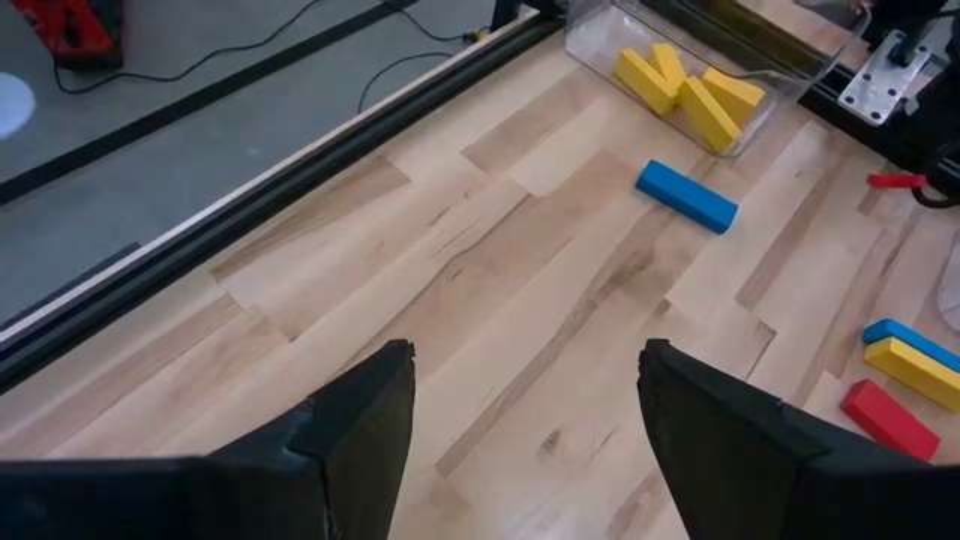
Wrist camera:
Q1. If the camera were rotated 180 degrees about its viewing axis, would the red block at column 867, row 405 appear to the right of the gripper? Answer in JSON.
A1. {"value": "no"}

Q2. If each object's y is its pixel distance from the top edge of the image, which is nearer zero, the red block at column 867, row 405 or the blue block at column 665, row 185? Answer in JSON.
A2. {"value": "the blue block"}

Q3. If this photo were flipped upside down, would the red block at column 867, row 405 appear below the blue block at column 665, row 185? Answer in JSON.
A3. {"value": "no"}

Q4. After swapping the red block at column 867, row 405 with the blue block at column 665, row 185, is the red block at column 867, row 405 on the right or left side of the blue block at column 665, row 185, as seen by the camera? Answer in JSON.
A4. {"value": "left"}

